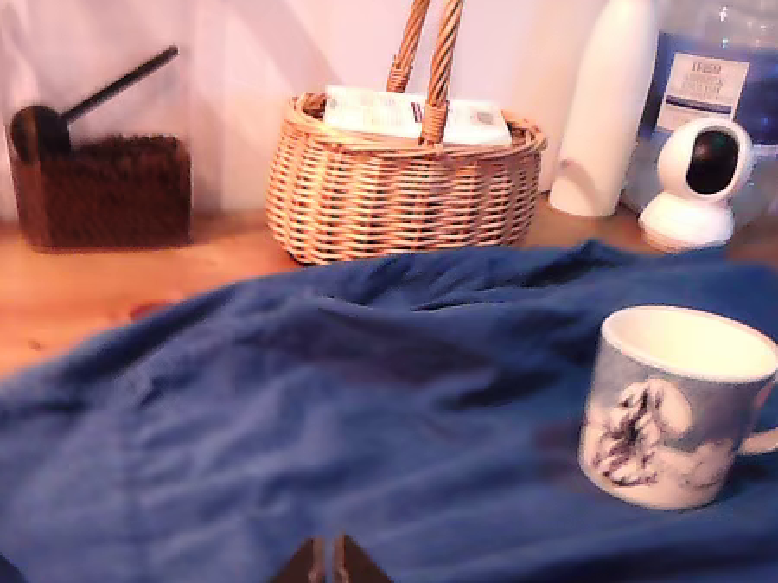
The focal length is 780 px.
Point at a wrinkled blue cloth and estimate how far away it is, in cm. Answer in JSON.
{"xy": [101, 507], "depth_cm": 36.3}
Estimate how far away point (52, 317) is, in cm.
55.5
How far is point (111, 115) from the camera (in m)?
0.701
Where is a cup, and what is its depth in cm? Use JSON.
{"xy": [683, 377], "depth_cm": 36.3}
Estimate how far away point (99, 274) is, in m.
0.627
